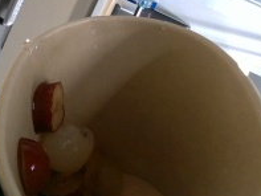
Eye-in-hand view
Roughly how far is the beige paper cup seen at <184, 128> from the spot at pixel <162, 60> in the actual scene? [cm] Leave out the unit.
2.9
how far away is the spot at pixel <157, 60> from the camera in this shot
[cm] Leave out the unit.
11.4
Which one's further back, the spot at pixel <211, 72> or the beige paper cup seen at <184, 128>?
beige paper cup seen at <184, 128>
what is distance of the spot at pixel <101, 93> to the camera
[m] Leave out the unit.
0.131
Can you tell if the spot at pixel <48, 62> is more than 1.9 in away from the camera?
yes
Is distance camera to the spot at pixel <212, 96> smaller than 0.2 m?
yes
